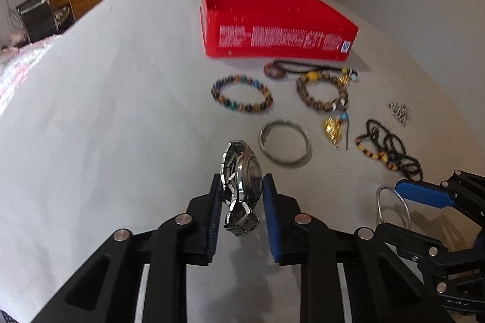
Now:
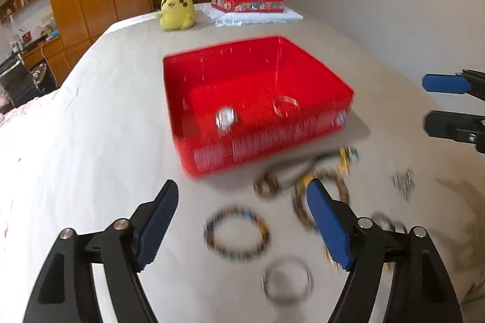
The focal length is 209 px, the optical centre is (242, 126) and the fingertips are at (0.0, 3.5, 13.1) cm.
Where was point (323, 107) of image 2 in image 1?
[331, 28]
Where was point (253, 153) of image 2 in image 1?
[268, 44]
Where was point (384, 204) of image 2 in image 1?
[381, 117]
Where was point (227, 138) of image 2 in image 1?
[249, 23]
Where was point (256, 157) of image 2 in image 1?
[269, 52]
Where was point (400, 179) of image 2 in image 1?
[396, 107]
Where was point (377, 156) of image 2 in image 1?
[376, 84]
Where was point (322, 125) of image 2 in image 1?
[328, 44]
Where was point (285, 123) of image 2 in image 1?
[298, 28]
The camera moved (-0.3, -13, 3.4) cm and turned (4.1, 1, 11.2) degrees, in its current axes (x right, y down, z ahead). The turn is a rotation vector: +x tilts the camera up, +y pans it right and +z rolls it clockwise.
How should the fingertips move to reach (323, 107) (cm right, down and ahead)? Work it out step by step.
Same point in image 1: (331, 28)
Lens distortion: too large to triangulate
Depth ≈ 24.5 cm
Right of the camera ≈ 10.0 cm
Down from the camera ≈ -2.4 cm
From the fingertips = (right, down, depth) − fingertips = (10.0, -2.4, 24.5) − (0.0, 3.5, 13.1) = (10.0, -5.9, 11.4) cm
Would the fingertips close on that exact spot? no
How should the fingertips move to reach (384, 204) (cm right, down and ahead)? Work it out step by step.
Same point in image 1: (381, 117)
Lens distortion: too large to triangulate
Depth ≈ 20.5 cm
Right of the camera ≈ 17.8 cm
Down from the camera ≈ 9.8 cm
From the fingertips = (right, down, depth) − fingertips = (17.8, 9.8, 20.5) − (0.0, 3.5, 13.1) = (17.8, 6.3, 7.4) cm
Would the fingertips close on that exact spot? no
